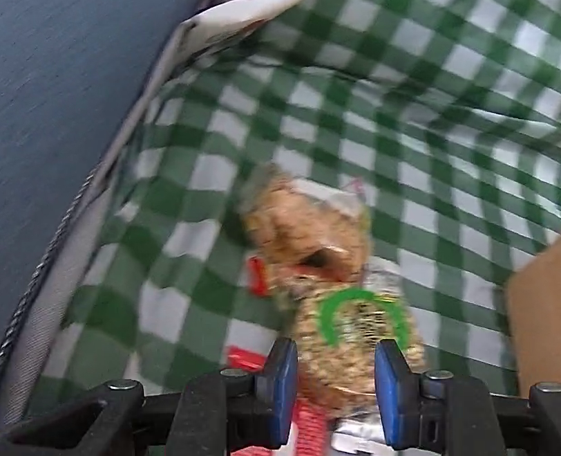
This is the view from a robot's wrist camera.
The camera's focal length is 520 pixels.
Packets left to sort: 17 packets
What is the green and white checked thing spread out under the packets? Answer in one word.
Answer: Cloth
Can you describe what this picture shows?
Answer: A gripper with two blue fingertips is held over several clear and red snack packets lying on a green and white checked cloth.
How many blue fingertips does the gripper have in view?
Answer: There are two blue fingertips.
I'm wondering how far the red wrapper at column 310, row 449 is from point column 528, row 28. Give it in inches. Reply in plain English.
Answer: It comes to 18.4 in.
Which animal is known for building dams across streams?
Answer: The beaver
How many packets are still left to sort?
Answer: 17 packets
